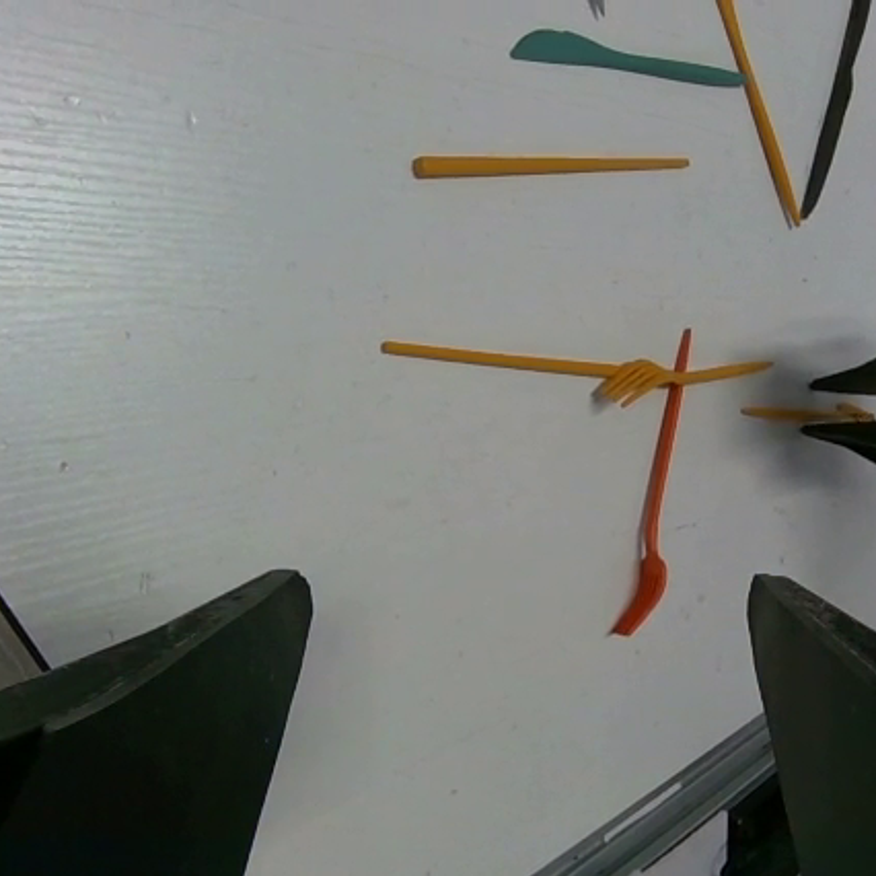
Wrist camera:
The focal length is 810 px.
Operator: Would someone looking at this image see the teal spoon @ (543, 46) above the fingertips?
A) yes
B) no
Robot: A) yes
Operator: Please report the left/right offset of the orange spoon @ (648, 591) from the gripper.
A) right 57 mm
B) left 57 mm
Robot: A) right 57 mm
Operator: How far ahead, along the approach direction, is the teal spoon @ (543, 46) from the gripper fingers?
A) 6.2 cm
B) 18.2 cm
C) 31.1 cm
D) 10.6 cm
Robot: C) 31.1 cm
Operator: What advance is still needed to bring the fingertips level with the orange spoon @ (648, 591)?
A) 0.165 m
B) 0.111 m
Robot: A) 0.165 m
